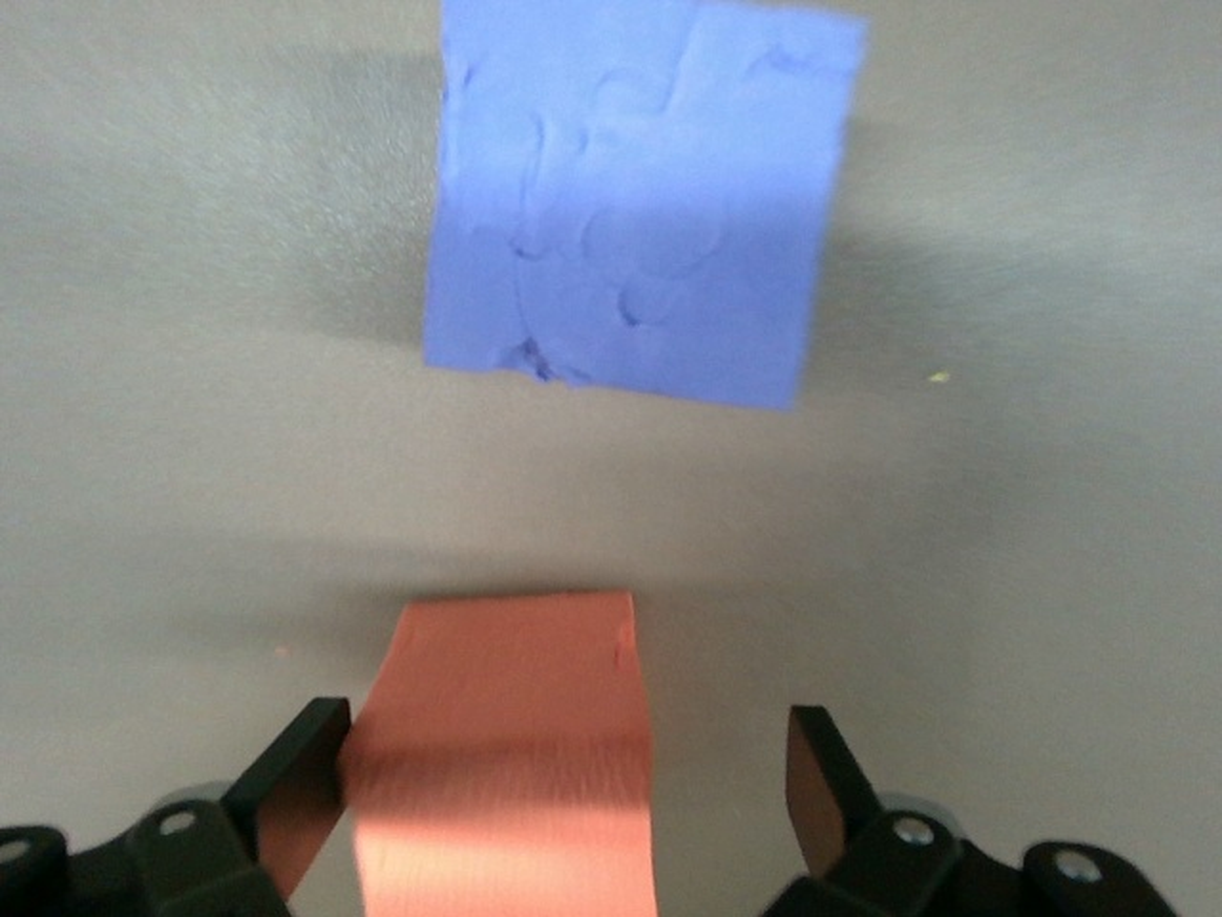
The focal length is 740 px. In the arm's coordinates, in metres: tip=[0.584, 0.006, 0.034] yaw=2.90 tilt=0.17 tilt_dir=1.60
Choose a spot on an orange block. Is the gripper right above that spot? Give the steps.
Orange block: pixel (493, 763)
Where the gripper would land: (570, 746)
Error right in the image ~ -0.014 m
Error up in the image ~ 0.014 m (measured in the arm's xy plane; from this camera angle, the point appears below the landing spot)
Image right, in the arm's axes = (cos(yaw), sin(yaw)) = (cos(2.90), sin(2.90)) = (-0.971, 0.239)
Image up, in the arm's axes = (-sin(yaw), cos(yaw)) = (-0.239, -0.971)
Move = error right * image right + error up * image up = -0.014 * (-0.971, 0.239) + 0.014 * (-0.239, -0.971) = (0.010, -0.017) m
Goal = tip + move = (0.584, 0.006) + (0.010, -0.017) = (0.594, -0.011) m
Distance to move = sqrt(0.010**2 + (-0.017)**2) = 0.01972 m
Lined up (within 0.02 m)? 0.01972 < 0.02, so yes
